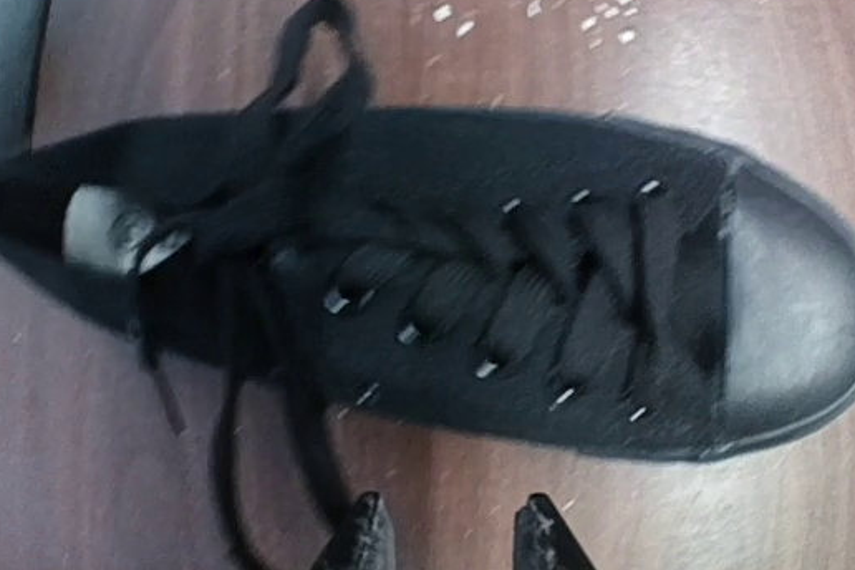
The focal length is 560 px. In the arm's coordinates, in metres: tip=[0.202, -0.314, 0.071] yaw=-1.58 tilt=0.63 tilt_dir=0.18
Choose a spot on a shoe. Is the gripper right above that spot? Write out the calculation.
Shoe: pixel (610, 287)
Where the gripper would land: (481, 454)
Gap right in the image ≈ 0.031 m
Gap up in the image ≈ 0.044 m
Image right, in the arm's axes = (cos(yaw), sin(yaw)) = (cos(-1.58), sin(-1.58)) = (-0.009, -1.000)
Image up, in the arm's axes = (-sin(yaw), cos(yaw)) = (1.000, -0.009)
Move = gap right × image right + gap up × image up = 0.031 × (-0.009, -1.000) + 0.044 × (1.000, -0.009) = (0.044, -0.031) m
Goal = tip + move = (0.202, -0.314) + (0.044, -0.031) = (0.246, -0.345) m
Length of the move = √(0.044² + (-0.031)²) = 0.054 m
Lined up (within 0.02 m)? 0.054 ≥ 0.02, so no
